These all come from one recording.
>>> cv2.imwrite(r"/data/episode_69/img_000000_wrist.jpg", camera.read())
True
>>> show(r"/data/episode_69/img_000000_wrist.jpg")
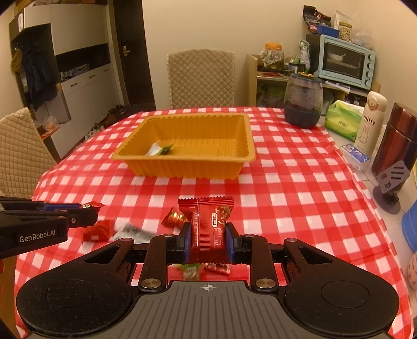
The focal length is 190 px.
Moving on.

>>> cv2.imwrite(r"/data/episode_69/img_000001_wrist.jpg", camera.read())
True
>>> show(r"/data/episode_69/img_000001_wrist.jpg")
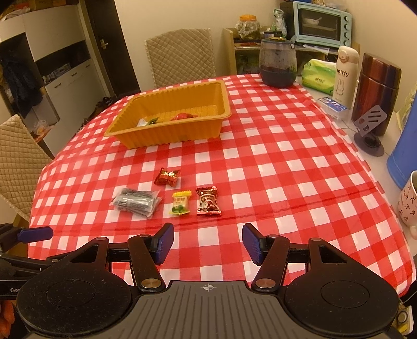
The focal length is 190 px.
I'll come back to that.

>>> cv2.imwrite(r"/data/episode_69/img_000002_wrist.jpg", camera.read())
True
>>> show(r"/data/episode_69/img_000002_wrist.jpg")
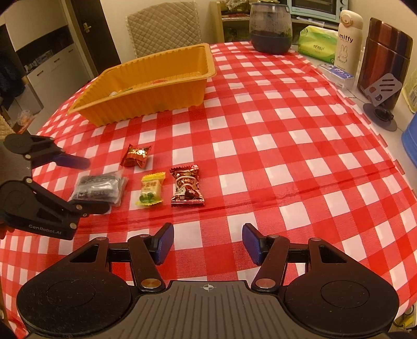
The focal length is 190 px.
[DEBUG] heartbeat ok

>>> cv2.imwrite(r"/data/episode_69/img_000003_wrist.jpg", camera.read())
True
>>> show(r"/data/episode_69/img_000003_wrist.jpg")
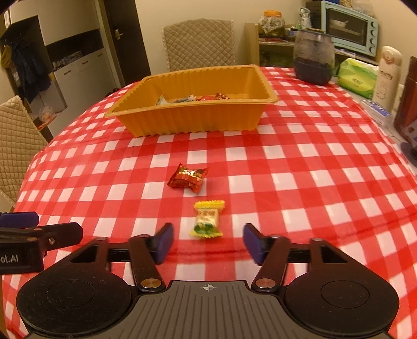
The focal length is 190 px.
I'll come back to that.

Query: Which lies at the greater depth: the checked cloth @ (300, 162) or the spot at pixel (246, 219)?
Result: checked cloth @ (300, 162)
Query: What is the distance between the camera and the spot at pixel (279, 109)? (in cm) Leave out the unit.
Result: 34.5
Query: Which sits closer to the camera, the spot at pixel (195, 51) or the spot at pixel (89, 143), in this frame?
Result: spot at pixel (89, 143)
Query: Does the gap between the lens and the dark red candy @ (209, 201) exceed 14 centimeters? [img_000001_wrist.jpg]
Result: Yes
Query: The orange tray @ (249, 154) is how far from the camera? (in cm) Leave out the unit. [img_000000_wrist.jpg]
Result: 32.9
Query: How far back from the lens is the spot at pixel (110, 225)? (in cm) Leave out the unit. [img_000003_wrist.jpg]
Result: 20.9
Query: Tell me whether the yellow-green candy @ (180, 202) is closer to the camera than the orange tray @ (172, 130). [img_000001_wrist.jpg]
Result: Yes
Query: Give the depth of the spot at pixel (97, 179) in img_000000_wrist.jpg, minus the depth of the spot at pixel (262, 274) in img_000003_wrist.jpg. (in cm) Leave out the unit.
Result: 34.1
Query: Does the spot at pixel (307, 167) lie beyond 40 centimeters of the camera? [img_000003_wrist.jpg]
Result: No
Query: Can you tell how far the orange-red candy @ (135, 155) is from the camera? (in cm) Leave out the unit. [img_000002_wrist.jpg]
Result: 24.4
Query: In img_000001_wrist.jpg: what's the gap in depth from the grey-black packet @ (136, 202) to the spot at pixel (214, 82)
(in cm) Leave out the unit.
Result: 18.6
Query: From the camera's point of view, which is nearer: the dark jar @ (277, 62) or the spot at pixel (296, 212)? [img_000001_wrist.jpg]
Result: spot at pixel (296, 212)
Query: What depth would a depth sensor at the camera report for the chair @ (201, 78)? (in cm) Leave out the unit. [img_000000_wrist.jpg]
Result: 112.1
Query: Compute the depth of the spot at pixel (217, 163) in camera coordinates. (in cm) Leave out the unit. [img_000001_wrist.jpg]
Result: 35.7
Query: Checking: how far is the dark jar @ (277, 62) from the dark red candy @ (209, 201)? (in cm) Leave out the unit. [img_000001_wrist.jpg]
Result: 48.9
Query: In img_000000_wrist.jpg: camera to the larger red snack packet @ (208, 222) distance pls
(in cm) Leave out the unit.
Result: 13.8
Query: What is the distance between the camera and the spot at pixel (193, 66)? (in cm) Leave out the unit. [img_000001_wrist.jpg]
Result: 112.4
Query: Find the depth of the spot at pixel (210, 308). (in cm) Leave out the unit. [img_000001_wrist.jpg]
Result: 4.7
